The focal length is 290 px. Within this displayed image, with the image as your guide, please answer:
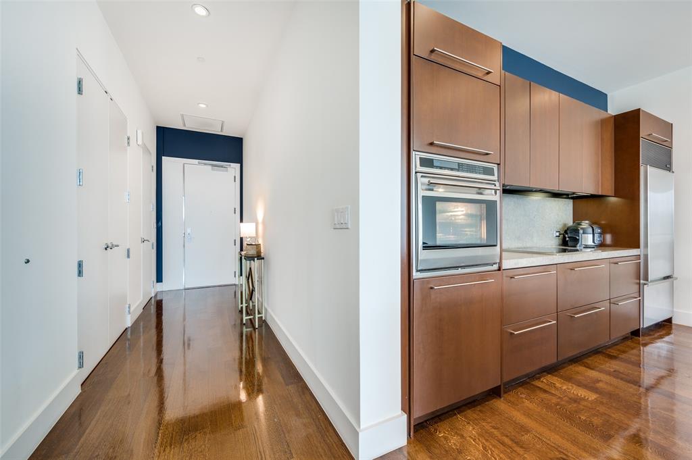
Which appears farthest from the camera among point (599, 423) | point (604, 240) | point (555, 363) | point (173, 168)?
point (173, 168)

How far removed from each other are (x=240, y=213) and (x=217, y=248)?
2.61 feet

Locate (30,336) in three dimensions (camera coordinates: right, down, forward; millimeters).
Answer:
(-1604, 540, 1473)

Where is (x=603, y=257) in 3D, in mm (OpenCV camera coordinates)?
(2285, 246, 2572)

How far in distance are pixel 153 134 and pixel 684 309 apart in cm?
757

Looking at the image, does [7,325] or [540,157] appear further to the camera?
[540,157]

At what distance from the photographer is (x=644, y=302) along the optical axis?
9.78 feet

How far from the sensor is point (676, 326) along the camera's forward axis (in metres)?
3.31

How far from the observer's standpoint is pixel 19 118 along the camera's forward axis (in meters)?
1.40

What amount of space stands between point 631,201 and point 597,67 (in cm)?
161

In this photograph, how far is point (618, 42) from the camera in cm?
288

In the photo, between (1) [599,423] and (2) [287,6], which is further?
(2) [287,6]

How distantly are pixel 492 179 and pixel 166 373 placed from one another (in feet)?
8.92

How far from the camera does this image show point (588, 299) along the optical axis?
2.43 metres

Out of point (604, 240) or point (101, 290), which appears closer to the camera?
point (101, 290)

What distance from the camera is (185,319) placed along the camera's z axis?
353 cm

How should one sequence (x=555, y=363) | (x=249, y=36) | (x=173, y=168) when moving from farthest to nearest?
1. (x=173, y=168)
2. (x=249, y=36)
3. (x=555, y=363)

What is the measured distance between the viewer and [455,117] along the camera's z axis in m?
1.67

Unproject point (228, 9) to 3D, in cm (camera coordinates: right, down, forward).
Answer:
(-93, -176, 230)

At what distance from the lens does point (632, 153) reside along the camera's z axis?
294 cm

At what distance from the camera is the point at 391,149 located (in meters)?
1.46

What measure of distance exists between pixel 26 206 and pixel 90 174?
2.85 ft

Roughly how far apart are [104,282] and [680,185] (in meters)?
6.13
